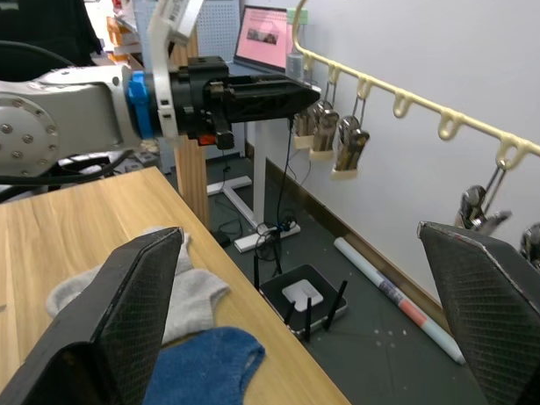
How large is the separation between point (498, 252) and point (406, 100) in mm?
155

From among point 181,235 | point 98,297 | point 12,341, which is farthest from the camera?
point 12,341

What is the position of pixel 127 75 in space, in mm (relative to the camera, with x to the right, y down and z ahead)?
(-103, -92, 248)

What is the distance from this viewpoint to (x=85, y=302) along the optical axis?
0.216 feet

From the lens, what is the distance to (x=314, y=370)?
336 mm

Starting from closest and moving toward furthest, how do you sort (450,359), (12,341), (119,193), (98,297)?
(98,297), (12,341), (119,193), (450,359)

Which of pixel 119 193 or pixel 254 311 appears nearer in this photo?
pixel 254 311

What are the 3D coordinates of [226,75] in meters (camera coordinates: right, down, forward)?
(-0.032, -0.094, 0.255)

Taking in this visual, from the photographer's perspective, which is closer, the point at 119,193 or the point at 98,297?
the point at 98,297

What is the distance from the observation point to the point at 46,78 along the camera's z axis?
23.5 cm

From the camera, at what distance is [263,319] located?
1.247ft

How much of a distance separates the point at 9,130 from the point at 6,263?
31.2cm

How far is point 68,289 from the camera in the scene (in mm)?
385

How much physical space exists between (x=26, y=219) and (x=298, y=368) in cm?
45.2

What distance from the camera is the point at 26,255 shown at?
45.0cm

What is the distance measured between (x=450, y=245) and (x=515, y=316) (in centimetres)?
2.6

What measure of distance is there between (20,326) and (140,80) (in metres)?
0.30

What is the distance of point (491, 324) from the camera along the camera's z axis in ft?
0.24

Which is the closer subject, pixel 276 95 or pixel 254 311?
pixel 276 95

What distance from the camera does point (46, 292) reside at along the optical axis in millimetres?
400

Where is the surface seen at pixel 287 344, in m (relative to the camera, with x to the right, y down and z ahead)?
(0.019, 0.147, 0.356)

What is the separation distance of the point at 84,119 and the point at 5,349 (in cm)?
26.2

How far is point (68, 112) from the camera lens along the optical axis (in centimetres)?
23.1
